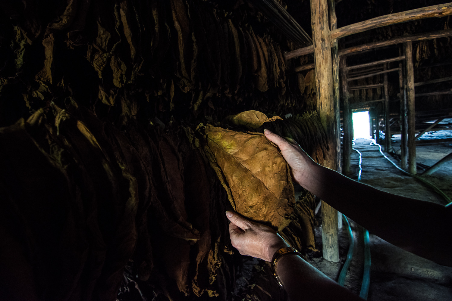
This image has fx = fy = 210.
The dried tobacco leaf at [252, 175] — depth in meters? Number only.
0.443

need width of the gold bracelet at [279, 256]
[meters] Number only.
0.062

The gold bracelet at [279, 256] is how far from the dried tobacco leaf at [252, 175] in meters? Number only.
0.159

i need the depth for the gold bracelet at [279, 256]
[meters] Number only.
0.384

